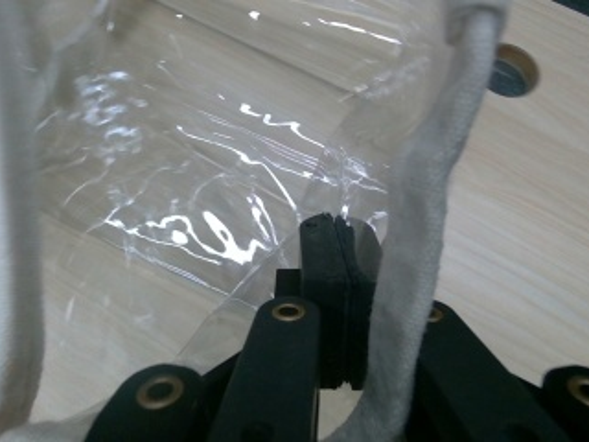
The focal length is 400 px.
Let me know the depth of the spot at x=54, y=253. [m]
0.249

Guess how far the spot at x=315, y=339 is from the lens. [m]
0.067

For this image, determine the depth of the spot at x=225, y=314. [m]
0.238

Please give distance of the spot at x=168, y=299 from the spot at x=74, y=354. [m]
0.060

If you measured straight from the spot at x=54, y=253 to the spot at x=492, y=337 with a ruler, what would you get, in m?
0.271

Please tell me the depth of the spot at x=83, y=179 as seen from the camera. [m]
0.265

